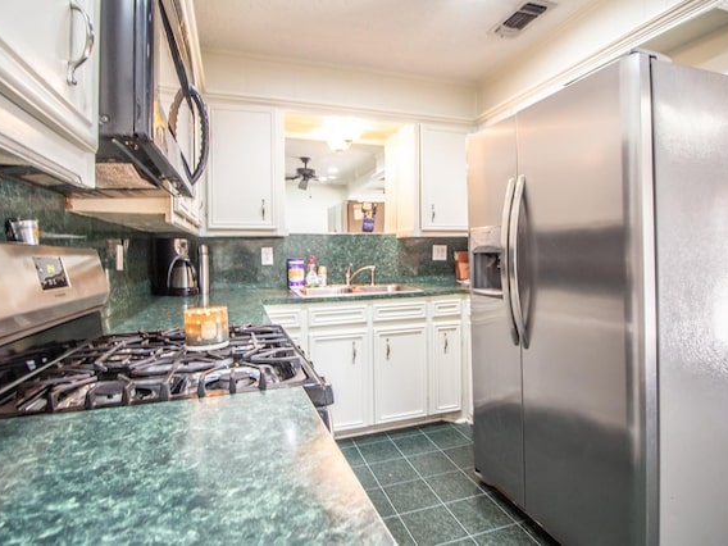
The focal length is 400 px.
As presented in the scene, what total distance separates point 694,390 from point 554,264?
53cm

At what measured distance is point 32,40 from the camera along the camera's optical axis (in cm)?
46

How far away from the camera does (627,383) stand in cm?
115

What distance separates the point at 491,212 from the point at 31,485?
165cm

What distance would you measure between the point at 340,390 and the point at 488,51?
7.52 ft

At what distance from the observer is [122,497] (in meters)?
0.42

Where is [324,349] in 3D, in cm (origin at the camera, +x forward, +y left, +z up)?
(240, 23, -45)

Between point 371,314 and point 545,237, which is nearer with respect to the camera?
point 545,237

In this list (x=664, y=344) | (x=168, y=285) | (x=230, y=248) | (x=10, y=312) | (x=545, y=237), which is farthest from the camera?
(x=230, y=248)

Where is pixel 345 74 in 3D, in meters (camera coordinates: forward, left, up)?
(2.71, 0.12, 1.33)

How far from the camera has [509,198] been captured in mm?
1538

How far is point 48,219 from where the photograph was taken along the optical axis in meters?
1.12

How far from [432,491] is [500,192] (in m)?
1.39

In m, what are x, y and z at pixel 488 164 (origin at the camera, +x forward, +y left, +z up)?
(1.73, -0.54, 0.47)

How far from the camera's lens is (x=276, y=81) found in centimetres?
260

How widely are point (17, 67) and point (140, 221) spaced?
1.22 m

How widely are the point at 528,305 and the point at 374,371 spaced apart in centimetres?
124

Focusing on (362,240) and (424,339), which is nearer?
(424,339)

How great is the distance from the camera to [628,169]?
3.69 feet

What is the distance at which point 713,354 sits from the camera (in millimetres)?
1186

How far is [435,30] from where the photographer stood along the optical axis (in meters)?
2.26

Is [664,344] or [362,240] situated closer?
[664,344]

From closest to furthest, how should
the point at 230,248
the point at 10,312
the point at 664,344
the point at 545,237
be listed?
1. the point at 10,312
2. the point at 664,344
3. the point at 545,237
4. the point at 230,248
